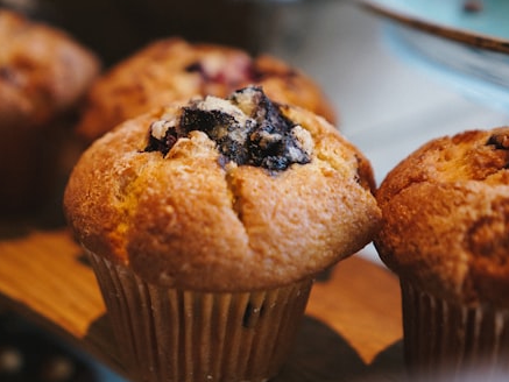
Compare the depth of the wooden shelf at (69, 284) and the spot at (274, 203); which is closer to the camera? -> The spot at (274, 203).
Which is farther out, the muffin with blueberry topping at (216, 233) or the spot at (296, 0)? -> The spot at (296, 0).
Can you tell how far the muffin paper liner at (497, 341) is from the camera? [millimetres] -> 276 millimetres.
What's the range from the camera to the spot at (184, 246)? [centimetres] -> 28.5 centimetres.
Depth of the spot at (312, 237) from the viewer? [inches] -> 11.5 inches.
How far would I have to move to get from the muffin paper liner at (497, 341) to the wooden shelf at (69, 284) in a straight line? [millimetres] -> 152 millimetres.
